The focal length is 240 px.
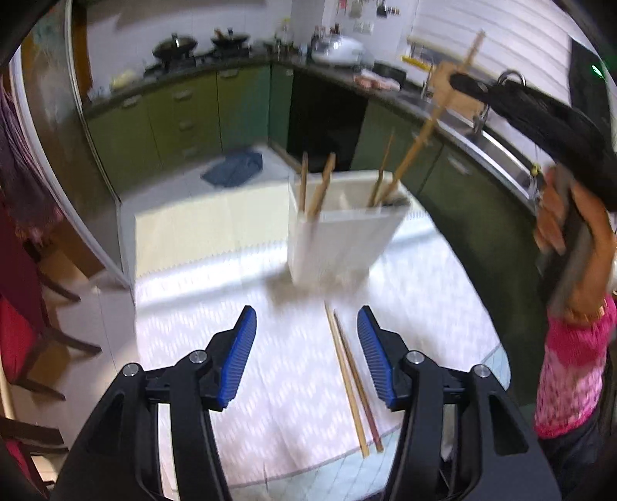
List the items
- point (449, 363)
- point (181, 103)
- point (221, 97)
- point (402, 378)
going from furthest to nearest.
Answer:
point (221, 97) → point (181, 103) → point (449, 363) → point (402, 378)

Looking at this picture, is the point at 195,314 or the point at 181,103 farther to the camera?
the point at 181,103

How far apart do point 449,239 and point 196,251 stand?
37.13 inches

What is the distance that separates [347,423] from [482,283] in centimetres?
88.7

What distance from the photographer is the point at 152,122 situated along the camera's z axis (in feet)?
3.587

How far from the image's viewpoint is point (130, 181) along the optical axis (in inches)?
51.16

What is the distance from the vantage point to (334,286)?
37.1 centimetres

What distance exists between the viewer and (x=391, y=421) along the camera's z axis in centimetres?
25.5

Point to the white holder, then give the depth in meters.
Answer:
(339,239), 0.275 meters

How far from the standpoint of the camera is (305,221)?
236 mm

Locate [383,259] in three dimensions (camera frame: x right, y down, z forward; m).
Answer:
(0.140, 0.010, 0.413)

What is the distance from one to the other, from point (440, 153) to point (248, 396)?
3.106 feet

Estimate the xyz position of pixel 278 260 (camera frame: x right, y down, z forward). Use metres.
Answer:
(-0.044, 0.011, 0.389)

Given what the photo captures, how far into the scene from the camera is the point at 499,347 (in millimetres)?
324

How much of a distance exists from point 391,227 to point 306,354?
204mm

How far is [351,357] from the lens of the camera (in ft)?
1.010

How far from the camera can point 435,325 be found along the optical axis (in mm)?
347

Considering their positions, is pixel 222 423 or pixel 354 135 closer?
pixel 222 423

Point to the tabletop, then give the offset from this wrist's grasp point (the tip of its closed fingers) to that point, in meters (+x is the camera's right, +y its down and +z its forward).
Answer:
(270, 366), offset (-0.047, 0.117, 0.160)
